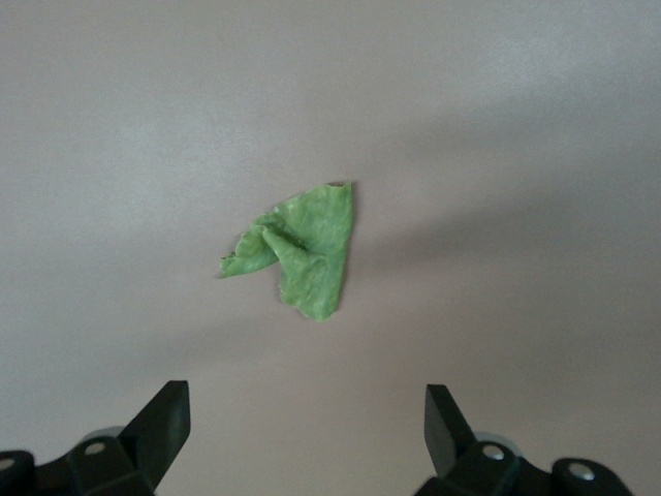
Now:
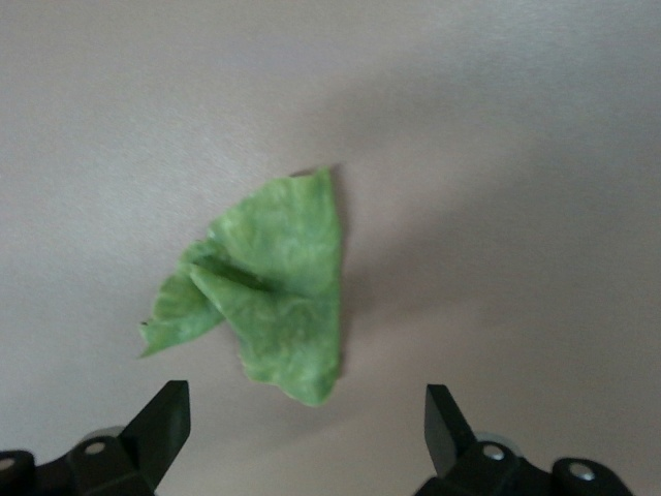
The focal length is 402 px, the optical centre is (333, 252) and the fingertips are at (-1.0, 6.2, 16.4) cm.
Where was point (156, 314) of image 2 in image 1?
[237, 252]
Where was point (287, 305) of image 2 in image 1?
[315, 258]
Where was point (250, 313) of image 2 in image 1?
[293, 260]
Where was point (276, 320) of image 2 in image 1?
[306, 266]
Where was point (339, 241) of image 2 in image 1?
[350, 226]
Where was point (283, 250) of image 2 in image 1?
[318, 226]
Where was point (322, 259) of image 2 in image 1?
[339, 235]
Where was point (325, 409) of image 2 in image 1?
[325, 328]
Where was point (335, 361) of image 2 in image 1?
[336, 296]
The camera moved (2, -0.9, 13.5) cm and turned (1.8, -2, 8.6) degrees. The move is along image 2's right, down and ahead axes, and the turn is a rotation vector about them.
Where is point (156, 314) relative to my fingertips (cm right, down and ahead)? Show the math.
Same point in image 1: (237, 252)
Lens distortion: small
Corrected for the turn = (237, 252) rotated by (-1.8, 2, -8.6) degrees = (254, 278)
Disparity in x = 254 − 156 = 98 px
Pixels from centre = 254 − 333 = -79 px
Depth = (focal length × move right − pixels from centre × move ahead) / disparity = (402 × 2 − (-79) × 13.5) / 98 = (804 − (-1066.5)) / 98 = 1870.5 / 98 = 19.1 cm
Right of the camera = (x − centre x) × depth / focal length = (156 − 333) × 19.1 / 402 = -8.4 cm
Down from the camera = (y − centre y) × depth / focal length = (314 − 252) × 19.1 / 402 = 2.9 cm
Offset = (right, down, depth) − fingertips = (-8.4, 2.9, 19.1) − (-1.0, 6.2, 16.4) = (-7.4, -3.3, 2.7) cm
Would closing now pinch that exact spot? no
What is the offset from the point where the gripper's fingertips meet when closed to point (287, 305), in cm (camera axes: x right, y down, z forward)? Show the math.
Same point in image 1: (315, 258)
Lens distortion: small
Corrected for the turn = (315, 258) rotated by (-1.8, 2, -8.6) degrees = (331, 272)
Disparity in x = 331 − 287 = 44 px
Pixels from centre = 331 − 333 = -2 px
Depth = (focal length × move right − pixels from centre × move ahead) / disparity = (402 × 2 − (-2) × 13.5) / 44 = (804 − (-27)) / 44 = 831 / 44 = 18.9 cm
Right of the camera = (x − centre x) × depth / focal length = (287 − 333) × 18.9 / 402 = -2.2 cm
Down from the camera = (y − centre y) × depth / focal length = (305 − 252) × 18.9 / 402 = 2.5 cm
Offset = (right, down, depth) − fingertips = (-2.2, 2.5, 18.9) − (-1.0, 6.2, 16.4) = (-1.2, -3.7, 2.5) cm
Would closing now pinch that exact spot? no
